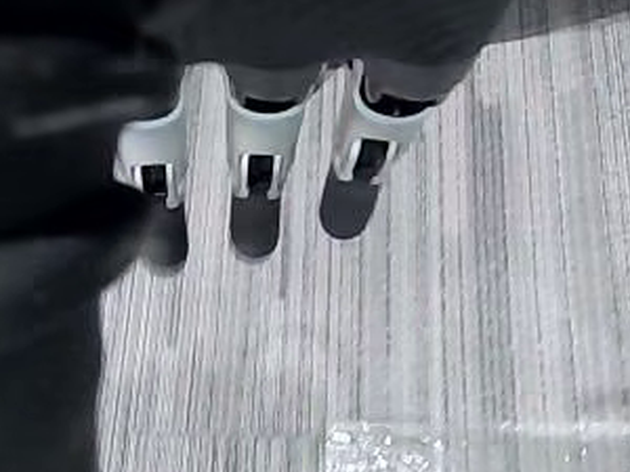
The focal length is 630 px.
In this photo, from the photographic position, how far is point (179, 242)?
0.572 ft

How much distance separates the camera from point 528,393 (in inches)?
21.90

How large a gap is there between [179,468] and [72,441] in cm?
59.5

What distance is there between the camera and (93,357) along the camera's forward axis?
6.3 cm

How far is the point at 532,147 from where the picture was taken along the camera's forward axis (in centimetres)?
63.8

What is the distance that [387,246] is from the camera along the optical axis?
2.089 ft

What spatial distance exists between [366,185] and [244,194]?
0.100 feet

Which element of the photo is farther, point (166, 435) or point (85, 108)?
point (166, 435)

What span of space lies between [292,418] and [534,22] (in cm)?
46.0

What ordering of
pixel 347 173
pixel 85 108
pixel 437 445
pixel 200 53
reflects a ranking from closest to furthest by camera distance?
pixel 85 108, pixel 200 53, pixel 347 173, pixel 437 445

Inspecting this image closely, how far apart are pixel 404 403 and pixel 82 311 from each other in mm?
547

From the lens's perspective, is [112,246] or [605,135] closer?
[112,246]

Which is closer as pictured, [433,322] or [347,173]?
[347,173]

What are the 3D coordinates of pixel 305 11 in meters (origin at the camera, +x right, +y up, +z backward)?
(-0.001, 0.024, -0.070)

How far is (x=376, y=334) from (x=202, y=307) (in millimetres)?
187

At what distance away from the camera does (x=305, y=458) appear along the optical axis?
578 mm

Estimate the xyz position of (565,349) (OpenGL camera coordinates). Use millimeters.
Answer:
(207, -97, -563)

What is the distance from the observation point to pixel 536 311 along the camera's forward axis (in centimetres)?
58.0

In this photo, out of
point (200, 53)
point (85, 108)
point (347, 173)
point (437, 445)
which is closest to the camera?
point (85, 108)

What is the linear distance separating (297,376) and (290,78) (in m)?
0.533

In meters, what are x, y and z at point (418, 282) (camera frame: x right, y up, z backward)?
(0.095, -0.045, -0.614)

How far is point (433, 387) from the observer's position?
575 mm

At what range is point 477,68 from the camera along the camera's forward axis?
685 mm
